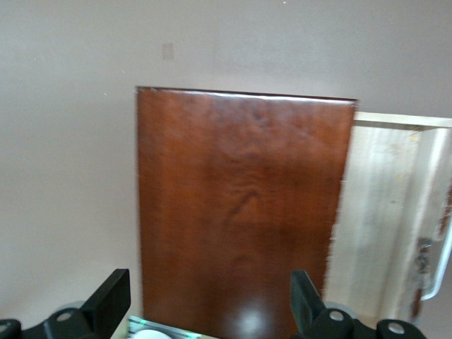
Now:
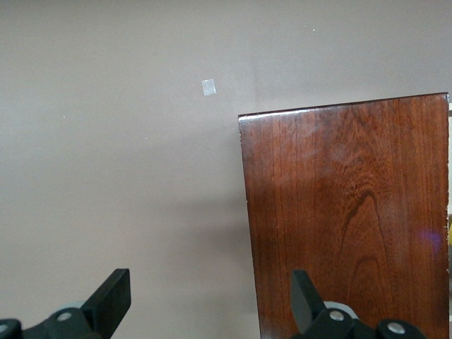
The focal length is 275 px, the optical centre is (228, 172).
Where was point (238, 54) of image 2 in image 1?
[200, 19]
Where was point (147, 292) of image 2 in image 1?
[93, 237]
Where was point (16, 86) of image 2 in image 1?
out of view
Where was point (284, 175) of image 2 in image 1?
[173, 157]
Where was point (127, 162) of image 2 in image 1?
[86, 114]
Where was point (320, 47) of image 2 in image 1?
[288, 24]
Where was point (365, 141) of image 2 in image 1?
[258, 138]
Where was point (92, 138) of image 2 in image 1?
[57, 85]
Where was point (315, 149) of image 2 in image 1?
[205, 136]
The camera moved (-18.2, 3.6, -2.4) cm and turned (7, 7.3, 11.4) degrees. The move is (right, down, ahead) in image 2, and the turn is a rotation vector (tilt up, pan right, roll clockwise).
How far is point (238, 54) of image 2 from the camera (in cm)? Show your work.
Same point in image 1: (200, 19)
Lens distortion: small
Without the rotation = (200, 19) rotated by (-7, -7.3, -11.4) degrees = (141, 68)
Disparity in x = 141 − 238 = -97 px
Pixels from centre = 141 − 228 = -87 px
Depth = (focal length × move right − pixels from centre × move ahead) ÷ disparity = (275 × (-18.2) − (-87) × (-2.4)) ÷ (-97) = (-5005 − 208.8) ÷ (-97) = -5213.8 ÷ (-97) = 53.8 cm
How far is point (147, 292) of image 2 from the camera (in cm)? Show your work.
Same point in image 1: (93, 237)
Lens distortion: small
Without the rotation = (93, 237) rotated by (-7, -7.3, -11.4) degrees = (61, 313)
Disparity in x = 61 − 147 = -86 px
Pixels from centre = 61 − 228 = -167 px
Depth = (focal length × move right − pixels from centre × move ahead) ÷ disparity = (275 × (-18.2) − (-167) × (-2.4)) ÷ (-86) = (-5005 − 400.8) ÷ (-86) = -5405.8 ÷ (-86) = 62.9 cm
